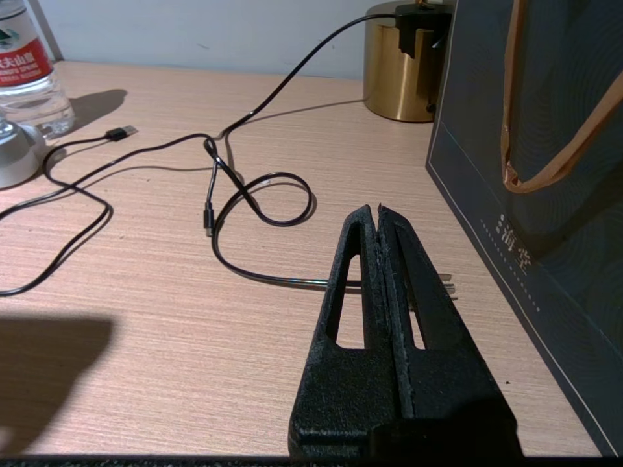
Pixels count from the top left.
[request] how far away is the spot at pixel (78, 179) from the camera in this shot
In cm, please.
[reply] 43.5 centimetres
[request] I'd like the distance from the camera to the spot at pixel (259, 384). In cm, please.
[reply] 26.4 centimetres
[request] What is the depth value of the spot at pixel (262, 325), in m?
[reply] 0.297 metres
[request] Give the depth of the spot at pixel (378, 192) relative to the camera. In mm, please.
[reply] 404 millimetres
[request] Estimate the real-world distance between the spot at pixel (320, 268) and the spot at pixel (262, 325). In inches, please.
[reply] 2.7 inches
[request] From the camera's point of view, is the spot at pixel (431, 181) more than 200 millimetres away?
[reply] Yep
